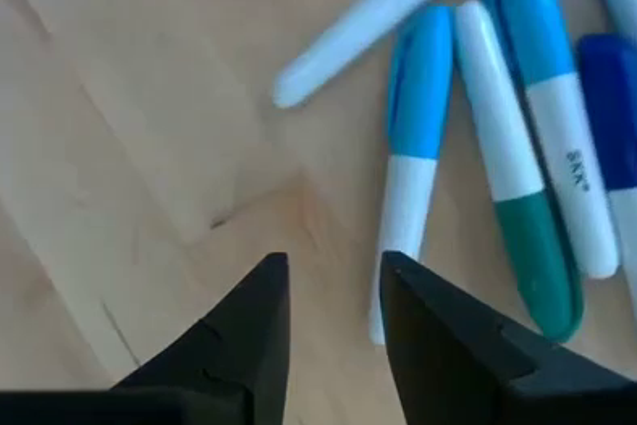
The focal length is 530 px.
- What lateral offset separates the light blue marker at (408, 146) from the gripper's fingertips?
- 0.02m to the right
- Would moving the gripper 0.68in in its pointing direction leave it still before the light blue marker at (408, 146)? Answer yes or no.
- yes
